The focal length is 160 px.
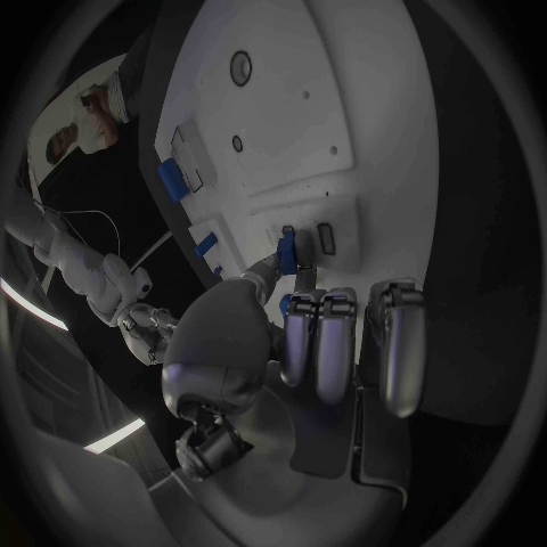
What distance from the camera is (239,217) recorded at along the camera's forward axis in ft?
0.609

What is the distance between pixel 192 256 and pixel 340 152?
52.7 cm

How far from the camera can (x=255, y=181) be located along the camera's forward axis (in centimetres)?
12.8

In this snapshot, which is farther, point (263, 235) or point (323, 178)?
point (263, 235)

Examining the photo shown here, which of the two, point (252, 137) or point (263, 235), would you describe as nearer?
point (252, 137)

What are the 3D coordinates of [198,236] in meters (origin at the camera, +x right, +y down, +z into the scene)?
(-0.148, -0.058, 0.272)

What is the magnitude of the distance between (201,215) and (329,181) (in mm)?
231

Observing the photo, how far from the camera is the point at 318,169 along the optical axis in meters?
0.091

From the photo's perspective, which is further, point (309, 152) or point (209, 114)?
point (209, 114)

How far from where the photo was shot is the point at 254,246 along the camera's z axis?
0.658 ft

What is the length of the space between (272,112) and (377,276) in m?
0.130

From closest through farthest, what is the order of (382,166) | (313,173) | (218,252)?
1. (382,166)
2. (313,173)
3. (218,252)

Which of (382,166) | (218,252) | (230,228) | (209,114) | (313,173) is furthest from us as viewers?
(218,252)

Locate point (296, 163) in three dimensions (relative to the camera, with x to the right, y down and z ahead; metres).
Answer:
(0.014, -0.062, 0.097)

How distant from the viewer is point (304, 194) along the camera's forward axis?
0.383 feet

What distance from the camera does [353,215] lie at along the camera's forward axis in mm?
94

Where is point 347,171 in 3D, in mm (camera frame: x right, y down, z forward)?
(47, -54, 88)

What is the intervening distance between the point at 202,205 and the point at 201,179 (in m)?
0.080

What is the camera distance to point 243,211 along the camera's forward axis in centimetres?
17.6

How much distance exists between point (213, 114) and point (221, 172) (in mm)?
55

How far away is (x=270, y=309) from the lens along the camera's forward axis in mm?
287

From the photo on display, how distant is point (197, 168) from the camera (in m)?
0.149

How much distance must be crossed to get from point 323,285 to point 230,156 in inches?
5.55
